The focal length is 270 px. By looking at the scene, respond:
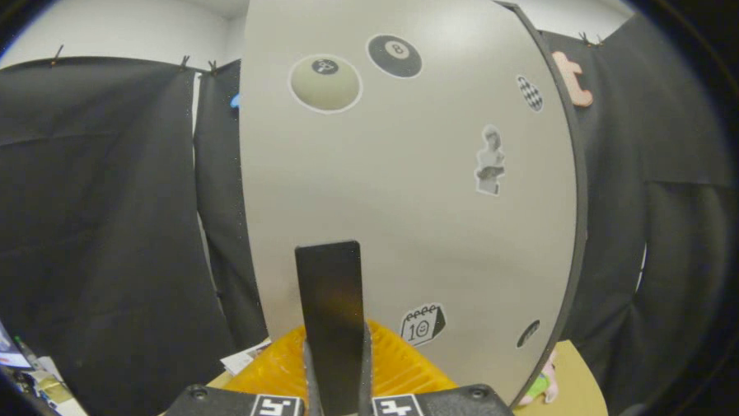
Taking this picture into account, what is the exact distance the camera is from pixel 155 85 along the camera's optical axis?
0.811 metres

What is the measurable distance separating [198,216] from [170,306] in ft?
1.593

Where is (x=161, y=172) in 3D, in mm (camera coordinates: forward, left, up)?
(884, 866, 194)

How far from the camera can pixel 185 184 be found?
38.64 inches

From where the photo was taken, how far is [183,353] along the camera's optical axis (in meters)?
0.826

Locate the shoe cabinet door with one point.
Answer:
(411, 193)

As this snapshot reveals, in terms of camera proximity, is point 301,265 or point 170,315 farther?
point 170,315

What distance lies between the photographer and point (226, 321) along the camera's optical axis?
105.6cm

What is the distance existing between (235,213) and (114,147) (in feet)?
2.140

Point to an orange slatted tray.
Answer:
[403,365]

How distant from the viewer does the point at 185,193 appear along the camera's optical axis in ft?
3.203

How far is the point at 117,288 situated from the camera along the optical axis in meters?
0.661

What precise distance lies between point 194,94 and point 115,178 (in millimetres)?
650

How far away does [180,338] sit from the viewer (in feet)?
2.755

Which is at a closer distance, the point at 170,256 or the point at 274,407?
the point at 274,407

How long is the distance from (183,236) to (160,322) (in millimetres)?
455

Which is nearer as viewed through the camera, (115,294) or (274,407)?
(274,407)

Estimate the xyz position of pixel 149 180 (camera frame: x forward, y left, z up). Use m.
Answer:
(0.839, 0.895, 0.153)

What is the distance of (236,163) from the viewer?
1031 millimetres
